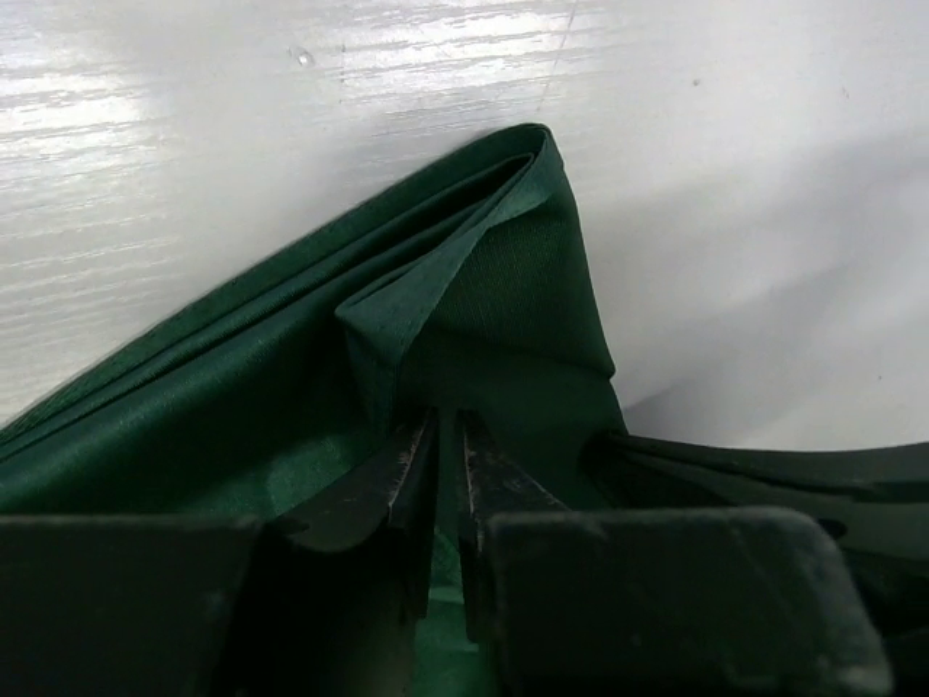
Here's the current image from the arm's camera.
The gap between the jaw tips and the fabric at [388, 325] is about 31mm.
